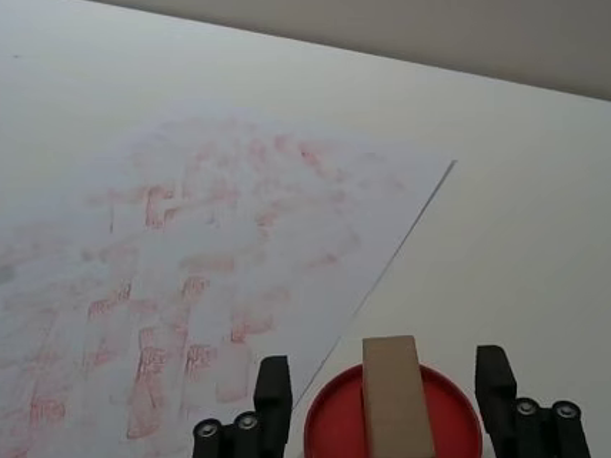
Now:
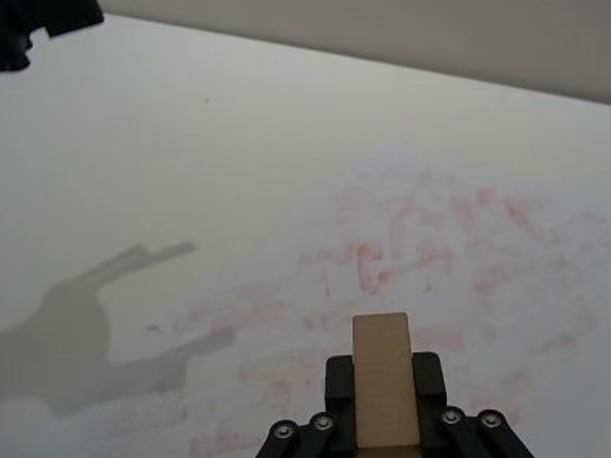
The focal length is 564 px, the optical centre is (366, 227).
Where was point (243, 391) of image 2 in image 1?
[6, 320]
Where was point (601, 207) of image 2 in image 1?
[386, 149]
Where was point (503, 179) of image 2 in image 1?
[302, 126]
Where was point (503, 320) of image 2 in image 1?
[276, 245]
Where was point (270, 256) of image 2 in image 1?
[57, 199]
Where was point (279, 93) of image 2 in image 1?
[95, 50]
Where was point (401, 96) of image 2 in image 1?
[221, 54]
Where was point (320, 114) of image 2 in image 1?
[134, 70]
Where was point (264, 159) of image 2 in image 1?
[68, 111]
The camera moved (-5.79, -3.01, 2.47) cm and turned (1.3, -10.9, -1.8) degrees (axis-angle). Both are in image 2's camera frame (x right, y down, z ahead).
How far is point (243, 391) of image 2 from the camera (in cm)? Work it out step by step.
Same point in image 1: (6, 320)
Lens distortion: small
Without the rotation = (6, 320) rotated by (-1.3, 10.9, 1.8) degrees = (139, 315)
Parallax in x = 139 − 243 = -104 px
Pixels from centre = 139 − 366 = -227 px
Depth = (focal length × move right − pixels from centre × move ahead) / parallax = (564 × (-5.79) − (-227) × 2.47) / (-104) = (-3265.56 − (-560.69)) / (-104) = -2704.87 / (-104) = 26.0 cm
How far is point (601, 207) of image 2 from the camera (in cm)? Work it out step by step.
Same point in image 1: (386, 149)
Lens distortion: small
Without the rotation = (386, 149) rotated by (-1.3, 10.9, 1.8) degrees = (498, 163)
Parallax in x = 498 − 601 = -103 px
Pixels from centre = 498 − 366 = 132 px
Depth = (focal length × move right − pixels from centre × move ahead) / parallax = (564 × (-5.79) − 132 × 2.47) / (-103) = (-3265.56 − 326.04) / (-103) = -3591.6 / (-103) = 34.9 cm
